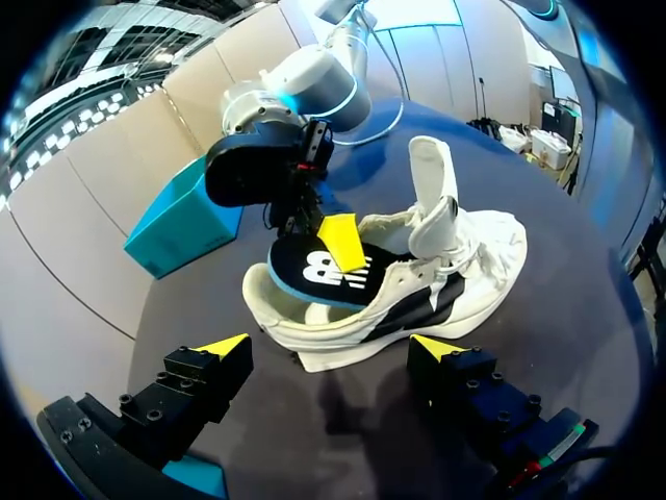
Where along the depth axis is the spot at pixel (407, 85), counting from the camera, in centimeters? Its depth is about 157.1cm.
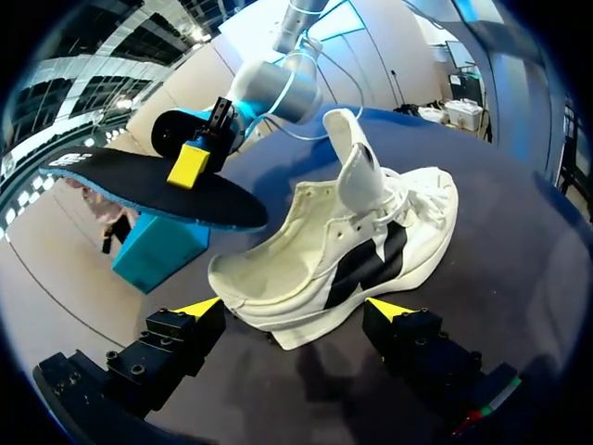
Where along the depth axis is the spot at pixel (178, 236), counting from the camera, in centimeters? Its depth is about 38.5cm.
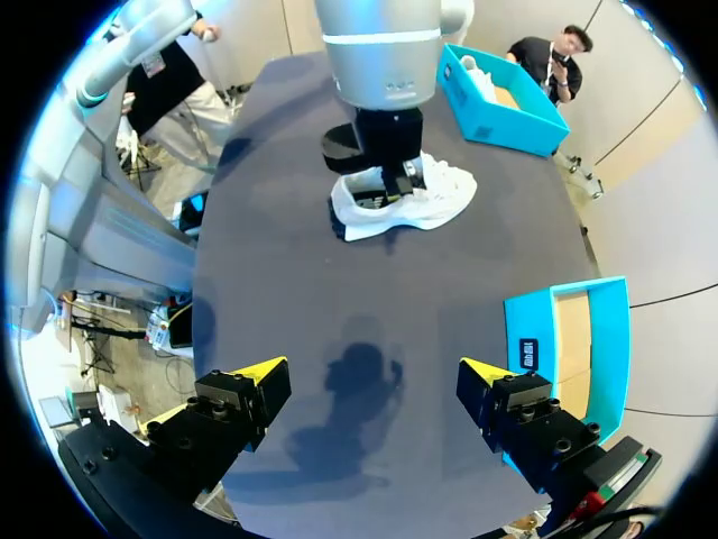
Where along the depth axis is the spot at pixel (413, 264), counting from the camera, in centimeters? Its depth is about 42.8cm.
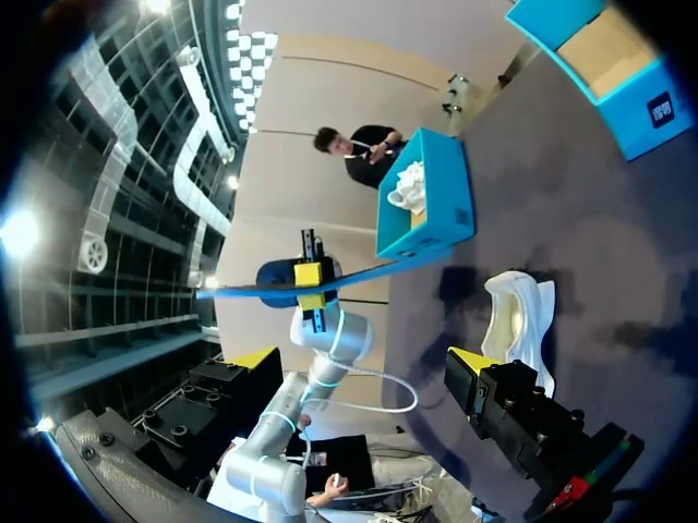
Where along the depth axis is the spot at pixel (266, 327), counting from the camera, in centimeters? Its depth is about 169.1cm.
